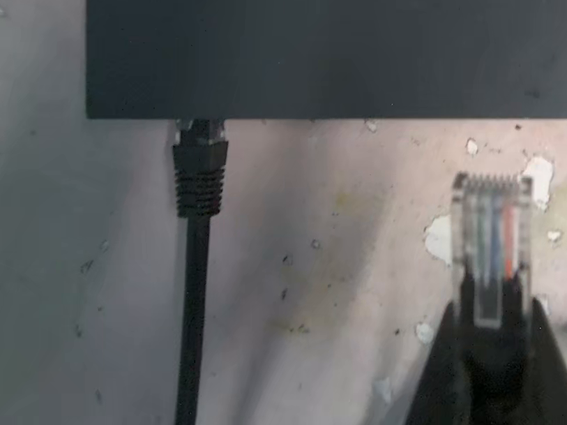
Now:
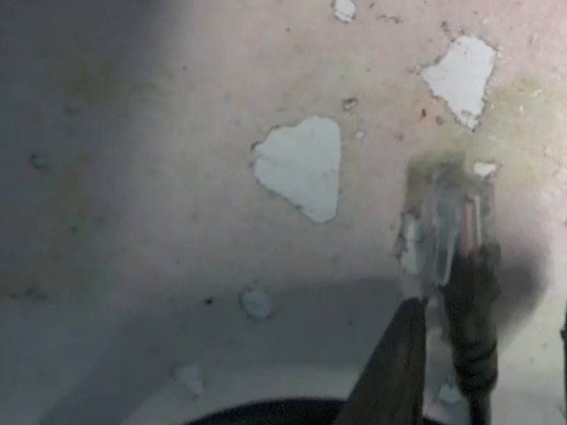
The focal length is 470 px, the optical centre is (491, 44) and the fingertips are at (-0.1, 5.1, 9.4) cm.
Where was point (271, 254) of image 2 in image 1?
[433, 297]
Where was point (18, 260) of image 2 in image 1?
[297, 307]
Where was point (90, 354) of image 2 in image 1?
[328, 372]
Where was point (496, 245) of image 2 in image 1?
out of view
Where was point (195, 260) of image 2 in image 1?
[391, 303]
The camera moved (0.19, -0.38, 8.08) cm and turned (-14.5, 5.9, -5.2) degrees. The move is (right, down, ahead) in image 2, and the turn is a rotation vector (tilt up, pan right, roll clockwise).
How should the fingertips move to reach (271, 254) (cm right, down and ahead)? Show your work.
Match in image 1: (433, 297)
Lens distortion: small
Without the rotation = (433, 297) rotated by (14.5, -5.9, 5.2) degrees = (375, 155)
Shift in x = 375 - 271 = 104 px
Pixels from centre = 375 - 491 = -116 px
Depth = (focal length × move right - pixels from centre × move ahead) / shift = (470 × 0.19 - (-116) × 8.08) / 104 = (89.3 - (-937.28)) / 104 = 1026.58 / 104 = 9.9 cm
Right of the camera ≈ -4.6 cm
Down from the camera ≈ 4.1 cm
From the fingertips = (right, down, depth) - fingertips = (-4.6, 4.1, 9.9) - (-0.1, 5.1, 9.4) = (-4.5, -1.0, 0.5) cm
If I closed now, would that point be between the fingertips? maybe
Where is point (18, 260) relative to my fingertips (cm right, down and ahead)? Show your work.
Match in image 1: (297, 307)
Lens distortion: small
Without the rotation = (297, 307) rotated by (14.5, -5.9, 5.2) degrees = (243, 157)
Shift in x = 243 - 18 = 225 px
Pixels from centre = 243 - 491 = -248 px
Depth = (focal length × move right - pixels from centre × move ahead) / shift = (470 × 0.19 - (-248) × 8.08) / 225 = (89.3 - (-2003.84)) / 225 = 2093.14 / 225 = 9.3 cm
Right of the camera ≈ -9.4 cm
Down from the camera ≈ 3.9 cm
From the fingertips = (right, down, depth) - fingertips = (-9.4, 3.9, 9.3) - (-0.1, 5.1, 9.4) = (-9.3, -1.2, -0.1) cm
If I closed now, would that point be between the fingertips? no
